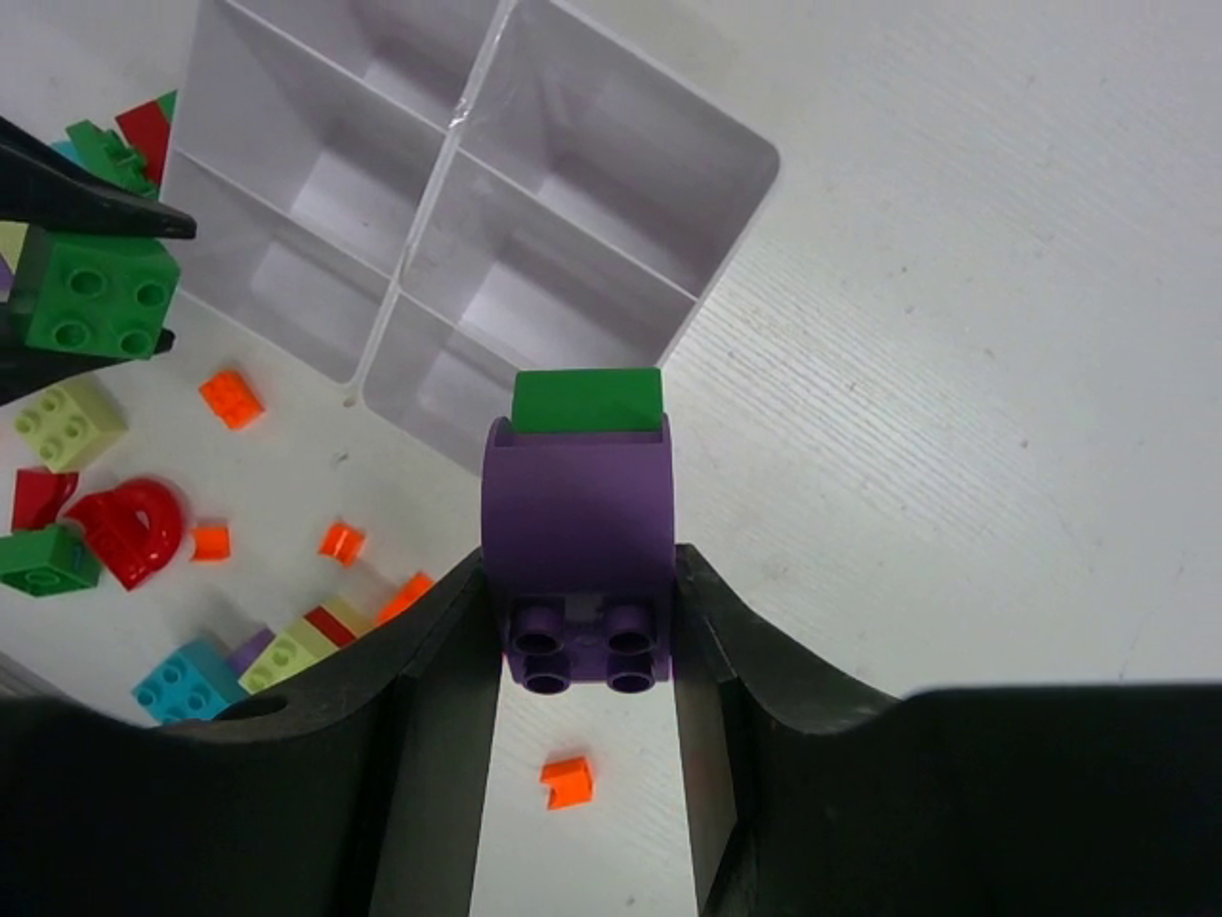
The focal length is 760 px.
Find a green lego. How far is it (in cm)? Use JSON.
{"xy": [90, 295], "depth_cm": 20.2}
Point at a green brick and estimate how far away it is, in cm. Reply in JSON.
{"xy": [554, 400], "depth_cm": 15.9}
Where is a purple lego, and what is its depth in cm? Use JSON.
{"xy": [579, 505], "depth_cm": 12.6}
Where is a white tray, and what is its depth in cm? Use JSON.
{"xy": [447, 195], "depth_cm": 25.6}
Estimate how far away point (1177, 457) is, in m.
0.36
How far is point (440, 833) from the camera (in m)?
0.09
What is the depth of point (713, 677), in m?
0.08
